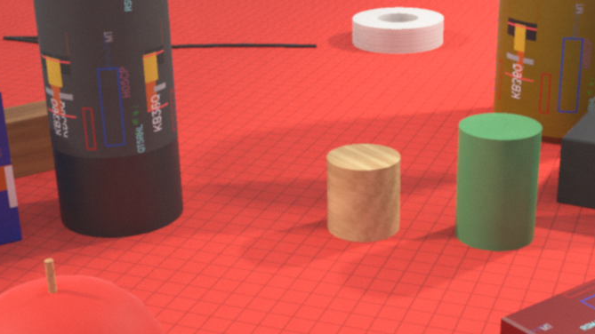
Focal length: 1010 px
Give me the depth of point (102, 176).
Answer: 46.1 centimeters
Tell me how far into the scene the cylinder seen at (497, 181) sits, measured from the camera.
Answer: 43.7 centimeters
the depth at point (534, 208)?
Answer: 45.0 centimeters
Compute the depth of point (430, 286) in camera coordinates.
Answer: 42.0 centimeters
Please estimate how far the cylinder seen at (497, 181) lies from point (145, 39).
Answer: 16.6 centimeters
